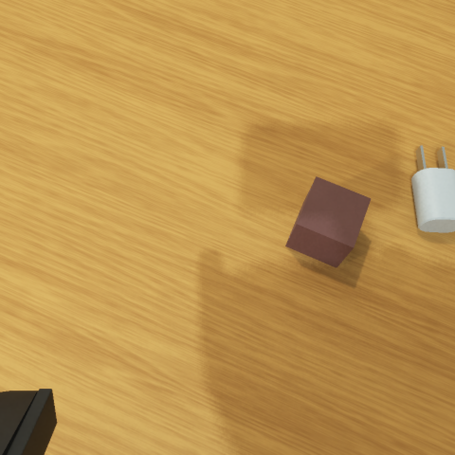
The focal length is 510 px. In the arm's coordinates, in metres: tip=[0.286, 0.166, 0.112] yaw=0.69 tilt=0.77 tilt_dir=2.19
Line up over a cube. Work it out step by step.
Cube: at (328, 222)
Spot straight below the gripper: (215, 434)
Error right in the picture ≈ 0.056 m
Error up in the picture ≈ 0.098 m
Picture right, in the arm's axes = (cos(yaw), sin(yaw)) = (cos(0.69), sin(0.69)) = (0.771, 0.637)
Picture up, in the arm's axes = (-sin(yaw), cos(yaw)) = (-0.637, 0.771)
Move = error right · picture right + error up · picture up = 0.056 · (0.771, 0.637) + 0.098 · (-0.637, 0.771) = (-0.019, 0.111) m
Goal = tip + move = (0.286, 0.166) + (-0.019, 0.111) = (0.267, 0.277) m
Distance to move = √((-0.019)² + 0.111²) = 0.113 m
Lined up to begin with (within 0.02 m)? 0.113 ≥ 0.02, so no
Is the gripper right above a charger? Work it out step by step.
Charger: at (438, 195)
Spot straight below the gripper: (215, 434)
Error right in the picture ≈ 0.121 m
Error up in the picture ≈ 0.120 m
Picture right, in the arm's axes = (cos(yaw), sin(yaw)) = (cos(0.69), sin(0.69)) = (0.771, 0.637)
Picture up, in the arm's axes = (-sin(yaw), cos(yaw)) = (-0.637, 0.771)
Move = error right · picture right + error up · picture up = 0.121 · (0.771, 0.637) + 0.120 · (-0.637, 0.771) = (0.017, 0.170) m
Goal = tip + move = (0.286, 0.166) + (0.017, 0.170) = (0.303, 0.336) m
Distance to move = √(0.017² + 0.170²) = 0.171 m
Lined up (within 0.02 m)? 0.171 ≥ 0.02, so no
